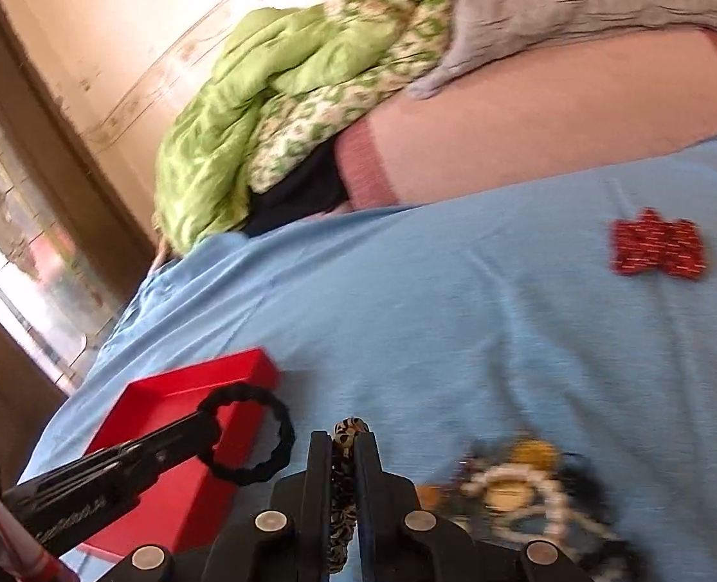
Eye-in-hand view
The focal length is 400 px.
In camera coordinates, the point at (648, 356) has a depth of 22 cm.
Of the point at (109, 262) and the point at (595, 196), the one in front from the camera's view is the point at (595, 196).
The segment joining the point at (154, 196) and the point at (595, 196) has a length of 137 cm.
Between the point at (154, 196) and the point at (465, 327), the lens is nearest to the point at (465, 327).
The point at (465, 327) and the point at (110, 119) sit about 137 cm from each other.
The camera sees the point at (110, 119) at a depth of 109 cm.
